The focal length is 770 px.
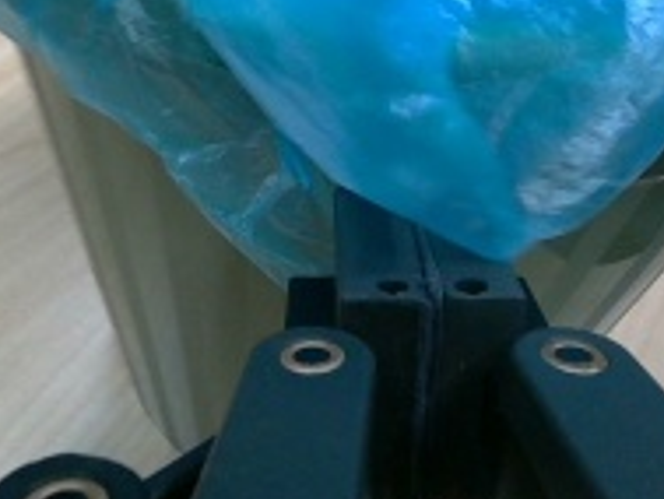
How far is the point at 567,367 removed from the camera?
2.87 inches

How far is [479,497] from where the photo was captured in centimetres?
8.6

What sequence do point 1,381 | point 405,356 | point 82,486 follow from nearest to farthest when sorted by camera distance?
point 82,486 → point 405,356 → point 1,381

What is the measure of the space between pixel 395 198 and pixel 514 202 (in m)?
0.01

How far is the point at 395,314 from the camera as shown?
8.0cm

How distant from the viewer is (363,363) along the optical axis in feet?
0.24

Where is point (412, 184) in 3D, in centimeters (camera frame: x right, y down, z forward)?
(1.0, -0.8, 9.2)

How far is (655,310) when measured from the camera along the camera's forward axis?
1.060ft

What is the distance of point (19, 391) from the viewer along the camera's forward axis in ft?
0.88

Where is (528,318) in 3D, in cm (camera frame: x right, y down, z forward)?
(2.1, 0.7, 8.4)

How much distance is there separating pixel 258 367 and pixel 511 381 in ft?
0.08

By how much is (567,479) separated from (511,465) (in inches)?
0.68

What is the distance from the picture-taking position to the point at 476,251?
93mm

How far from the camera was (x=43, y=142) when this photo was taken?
1.135ft

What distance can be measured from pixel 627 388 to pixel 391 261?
0.03 metres

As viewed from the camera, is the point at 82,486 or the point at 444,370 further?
the point at 444,370

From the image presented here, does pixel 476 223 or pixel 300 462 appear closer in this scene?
pixel 300 462

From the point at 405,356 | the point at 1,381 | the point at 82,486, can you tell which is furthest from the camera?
the point at 1,381

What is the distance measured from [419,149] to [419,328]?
22mm

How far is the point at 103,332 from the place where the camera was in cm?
28.7

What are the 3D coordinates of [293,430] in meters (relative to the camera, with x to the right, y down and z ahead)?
(-0.003, 0.015, 0.064)

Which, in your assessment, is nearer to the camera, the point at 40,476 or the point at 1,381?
the point at 40,476
